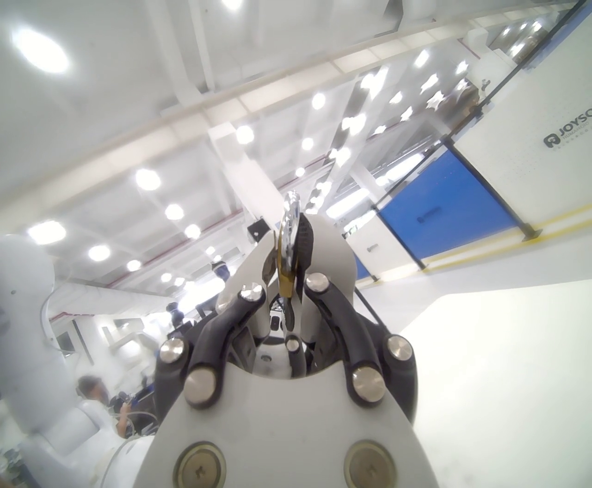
As far as I can tell, the spot at column 113, row 237 is 350 cm from the camera.
Measured from the camera, the spot at column 338, row 131 is 453 cm away.
Checking the spot at column 410, row 119 against the spot at column 283, row 152, the farther from the camera turns out to be the spot at column 410, row 119.
The vector from the spot at column 410, row 119 to the spot at column 139, row 234 has a length of 609 cm.
